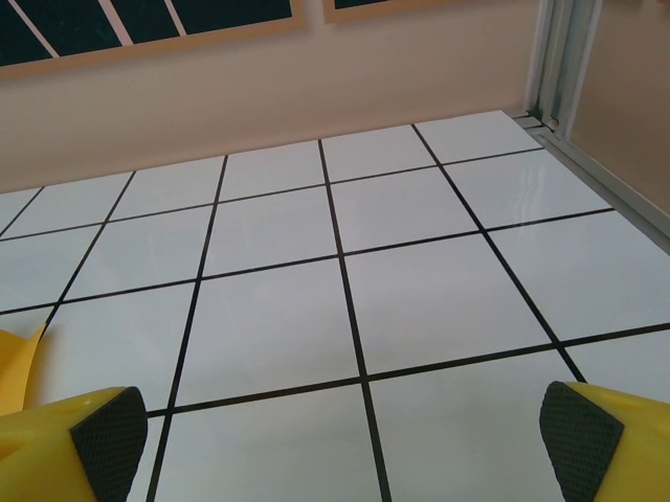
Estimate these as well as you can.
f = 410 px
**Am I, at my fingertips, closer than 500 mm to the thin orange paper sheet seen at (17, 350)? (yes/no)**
Yes.

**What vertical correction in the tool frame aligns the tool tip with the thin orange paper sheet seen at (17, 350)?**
92 mm down.

